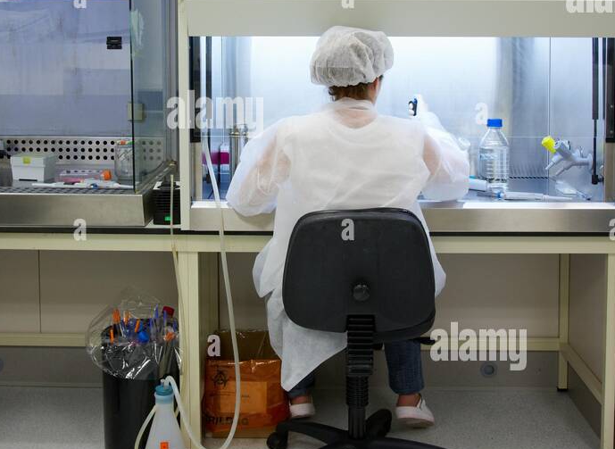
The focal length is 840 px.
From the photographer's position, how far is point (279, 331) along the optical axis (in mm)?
2308

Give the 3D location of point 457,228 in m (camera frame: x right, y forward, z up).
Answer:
(0.42, 2.41, -0.01)

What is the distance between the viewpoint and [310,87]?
2647 millimetres

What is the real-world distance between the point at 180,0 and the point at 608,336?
1.54 meters

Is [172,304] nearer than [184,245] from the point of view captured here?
No

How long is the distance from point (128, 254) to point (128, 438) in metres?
0.70

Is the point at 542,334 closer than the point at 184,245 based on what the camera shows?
No

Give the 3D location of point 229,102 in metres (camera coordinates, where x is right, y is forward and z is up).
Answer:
(-0.24, 2.55, 0.38)

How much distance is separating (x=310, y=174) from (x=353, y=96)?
27 centimetres

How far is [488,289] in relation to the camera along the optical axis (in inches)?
117

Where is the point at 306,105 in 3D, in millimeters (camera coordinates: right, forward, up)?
(-3, 2658, 378)

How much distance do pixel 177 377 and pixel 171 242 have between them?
0.42 metres

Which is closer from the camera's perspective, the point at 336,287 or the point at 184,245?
the point at 336,287

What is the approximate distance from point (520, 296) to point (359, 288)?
1.17 metres

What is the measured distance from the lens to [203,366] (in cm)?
262

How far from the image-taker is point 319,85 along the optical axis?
7.85 feet

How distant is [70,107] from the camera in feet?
8.70

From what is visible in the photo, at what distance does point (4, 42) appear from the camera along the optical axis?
2577 mm

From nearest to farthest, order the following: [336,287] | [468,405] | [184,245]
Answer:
[336,287] < [184,245] < [468,405]

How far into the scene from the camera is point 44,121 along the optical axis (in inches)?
105

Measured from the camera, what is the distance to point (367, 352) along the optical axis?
212 centimetres

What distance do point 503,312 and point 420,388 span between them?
0.52m

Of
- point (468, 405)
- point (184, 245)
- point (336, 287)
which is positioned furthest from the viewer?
point (468, 405)
